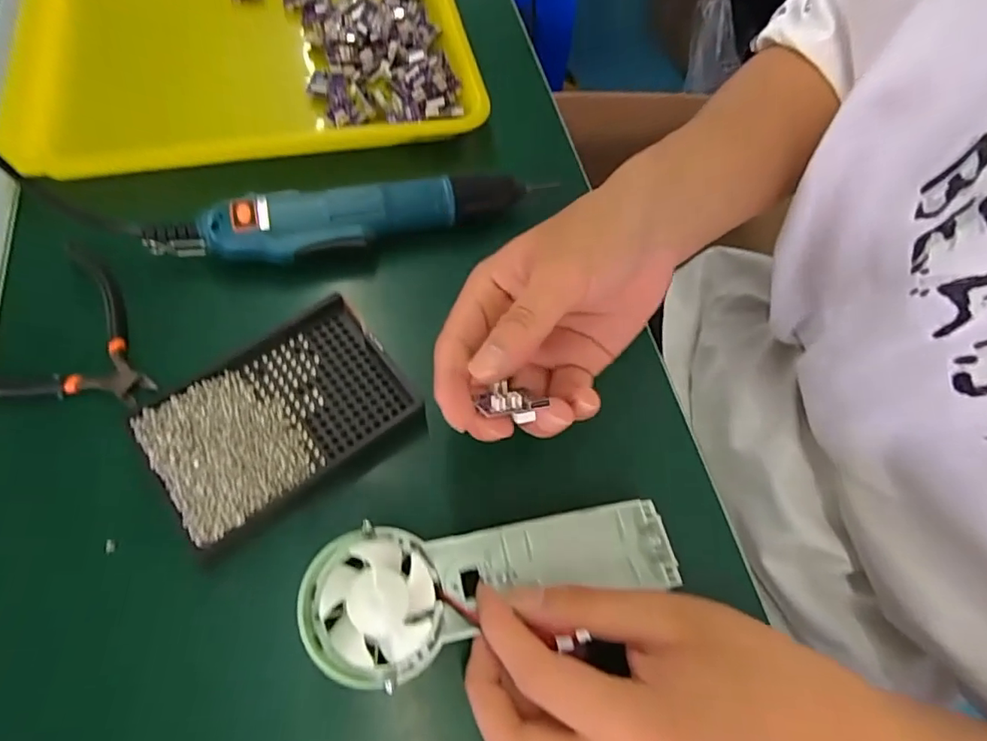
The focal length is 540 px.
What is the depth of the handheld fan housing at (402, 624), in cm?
25.2
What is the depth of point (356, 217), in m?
0.333
